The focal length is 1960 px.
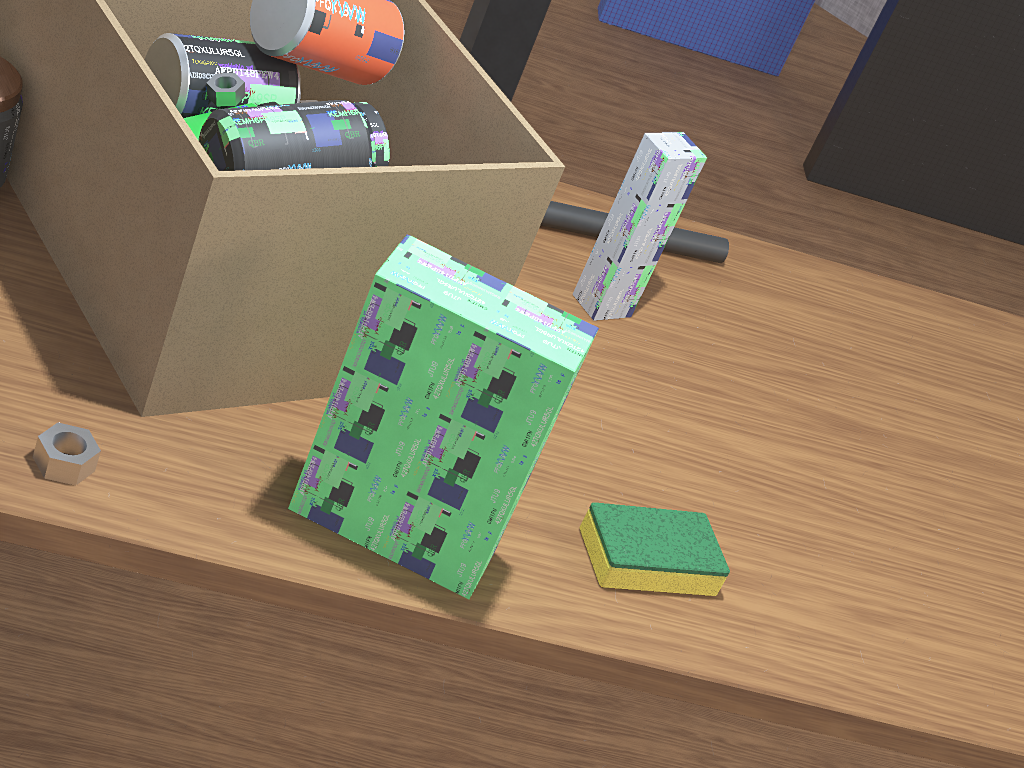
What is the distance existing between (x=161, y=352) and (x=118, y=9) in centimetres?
41.1

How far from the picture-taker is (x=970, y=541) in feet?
5.572

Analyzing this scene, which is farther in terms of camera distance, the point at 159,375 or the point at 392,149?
the point at 392,149

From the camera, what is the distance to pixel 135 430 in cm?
144.4

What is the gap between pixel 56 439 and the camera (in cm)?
138.7

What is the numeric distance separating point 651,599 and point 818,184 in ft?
9.254

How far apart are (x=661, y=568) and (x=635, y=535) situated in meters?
0.034

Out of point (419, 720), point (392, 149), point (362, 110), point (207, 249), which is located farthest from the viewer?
point (419, 720)

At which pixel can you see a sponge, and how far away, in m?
(653, 549), 1.496 m

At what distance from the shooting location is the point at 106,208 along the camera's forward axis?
147.6 cm

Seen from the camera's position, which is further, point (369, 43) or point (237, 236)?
point (369, 43)

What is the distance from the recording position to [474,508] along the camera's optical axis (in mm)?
1382

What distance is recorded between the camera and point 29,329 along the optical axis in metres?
1.491

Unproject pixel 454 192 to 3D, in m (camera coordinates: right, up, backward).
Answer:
(-0.043, 0.143, -1.462)

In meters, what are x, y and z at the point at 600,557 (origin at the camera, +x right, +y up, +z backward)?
(0.067, -0.131, -1.488)

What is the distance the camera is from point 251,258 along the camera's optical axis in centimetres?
140.2

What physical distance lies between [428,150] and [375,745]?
3.715 ft

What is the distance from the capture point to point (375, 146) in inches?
58.57
